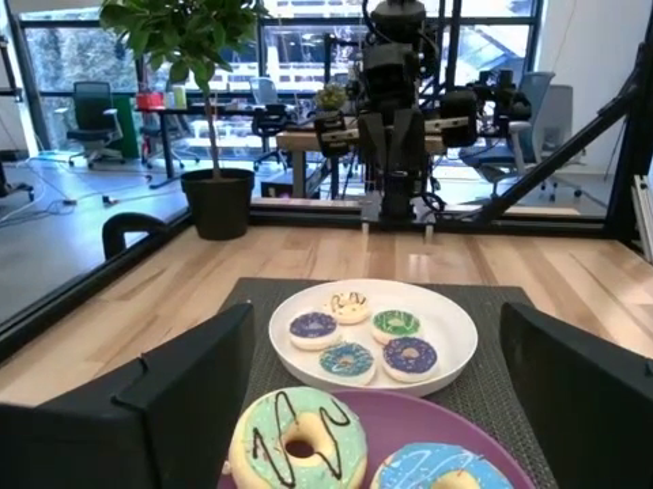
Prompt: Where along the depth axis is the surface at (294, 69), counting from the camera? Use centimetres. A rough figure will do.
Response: about 381 cm

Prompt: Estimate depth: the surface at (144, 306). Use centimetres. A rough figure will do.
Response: about 50 cm

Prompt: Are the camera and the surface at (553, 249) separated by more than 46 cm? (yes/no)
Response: yes

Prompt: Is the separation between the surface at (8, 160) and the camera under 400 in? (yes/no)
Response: yes

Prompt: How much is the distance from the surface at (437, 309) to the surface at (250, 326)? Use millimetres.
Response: about 388 mm

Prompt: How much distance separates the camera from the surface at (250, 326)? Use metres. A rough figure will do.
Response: about 0.11 m

